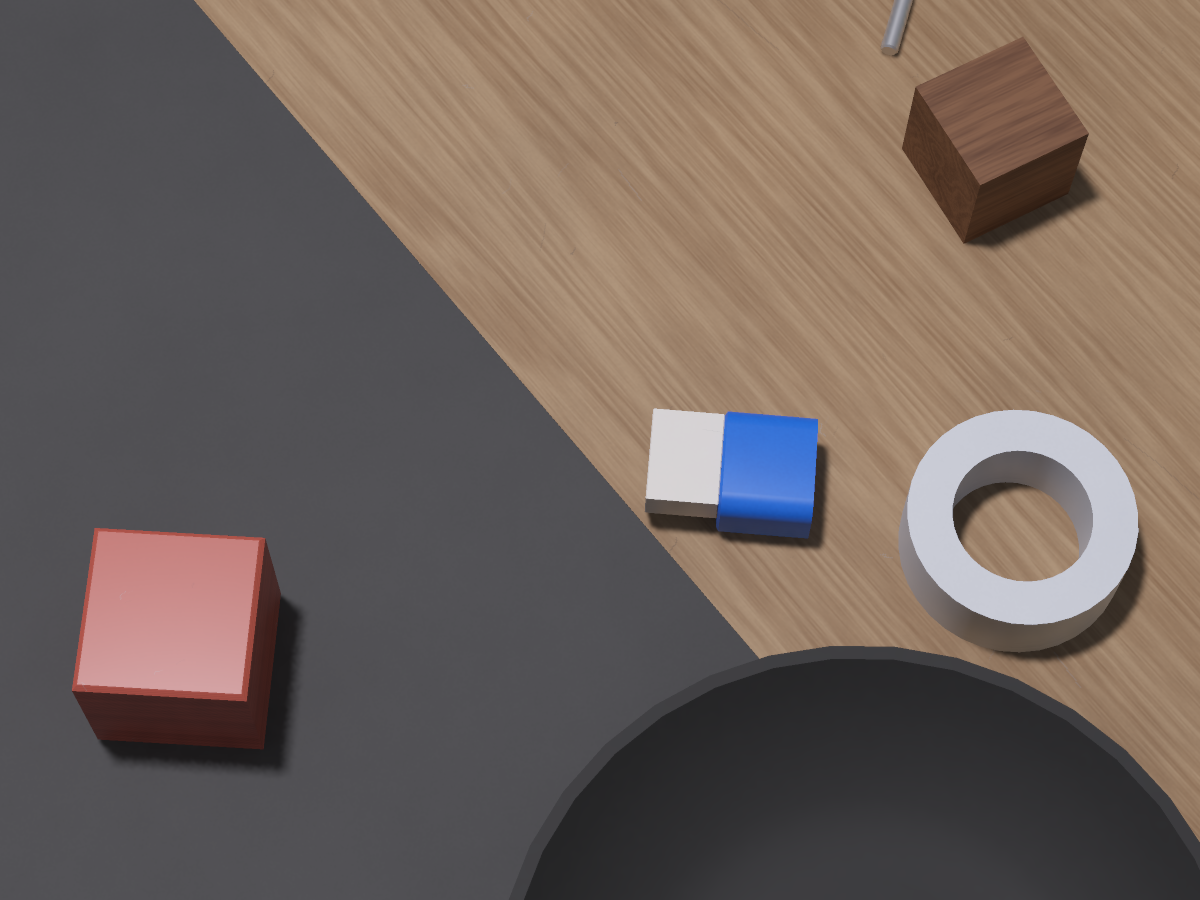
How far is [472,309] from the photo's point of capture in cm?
66.8

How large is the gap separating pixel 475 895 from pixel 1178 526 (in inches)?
7.30

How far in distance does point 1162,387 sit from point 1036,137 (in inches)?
2.65

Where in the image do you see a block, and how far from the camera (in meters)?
(178,638), 0.595 meters

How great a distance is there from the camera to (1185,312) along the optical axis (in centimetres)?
66.9

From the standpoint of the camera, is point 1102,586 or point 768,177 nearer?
point 1102,586

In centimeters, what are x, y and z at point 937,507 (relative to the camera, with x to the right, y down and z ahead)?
(7.7, 1.3, 62.8)

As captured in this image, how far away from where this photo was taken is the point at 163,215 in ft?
2.22

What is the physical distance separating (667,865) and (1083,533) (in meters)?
0.12

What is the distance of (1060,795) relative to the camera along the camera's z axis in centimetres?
60.4

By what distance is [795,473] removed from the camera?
63.3 centimetres

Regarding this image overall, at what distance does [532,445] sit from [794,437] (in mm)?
63

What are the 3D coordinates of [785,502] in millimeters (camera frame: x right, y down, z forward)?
(42, 12, 631)

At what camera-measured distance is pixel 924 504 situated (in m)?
0.63

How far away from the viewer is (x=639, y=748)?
597 mm

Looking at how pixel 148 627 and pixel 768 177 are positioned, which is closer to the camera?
pixel 148 627

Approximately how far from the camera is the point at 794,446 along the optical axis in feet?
2.09
